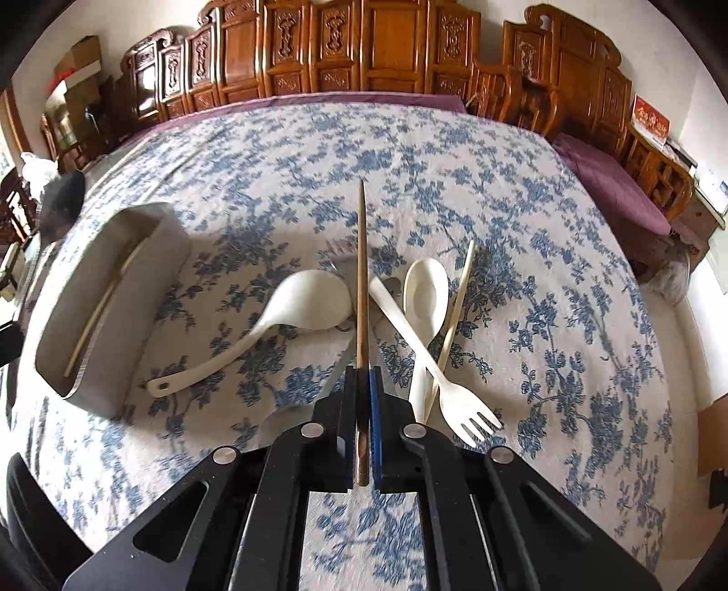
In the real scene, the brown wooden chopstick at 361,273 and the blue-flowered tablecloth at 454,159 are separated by 29cm, point to point.
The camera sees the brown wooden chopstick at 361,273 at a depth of 16cm.
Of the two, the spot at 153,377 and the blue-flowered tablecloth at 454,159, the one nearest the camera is the spot at 153,377.
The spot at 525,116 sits 61cm from the camera.
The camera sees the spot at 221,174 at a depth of 33cm.
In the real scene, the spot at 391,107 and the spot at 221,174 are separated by 37cm, point to point.
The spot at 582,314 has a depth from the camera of 20cm.
